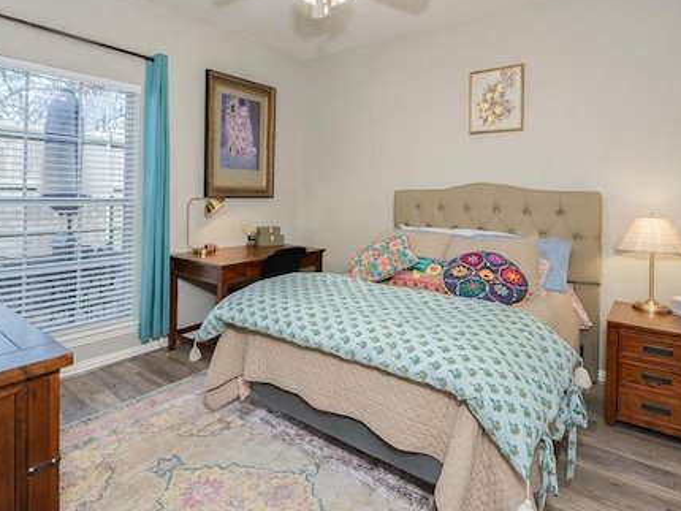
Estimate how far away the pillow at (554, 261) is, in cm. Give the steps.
Edges: (556, 238), (556, 291)
Actual size: about 35.2 cm
Apparent size = 291 - 238 = 53 px
Focal length: about 440 px
Distance = focal length * actual size / apparent size = 440 * 35.2 / 53 = 292.2 cm
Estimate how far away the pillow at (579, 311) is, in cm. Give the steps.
Edges: (573, 289), (585, 330)
Actual size: about 27.7 cm
Apparent size = sqrt((585 - 573)^2 + (330 - 289)^2) = 43 px
Distance = focal length * actual size / apparent size = 440 * 27.7 / 43 = 283.4 cm
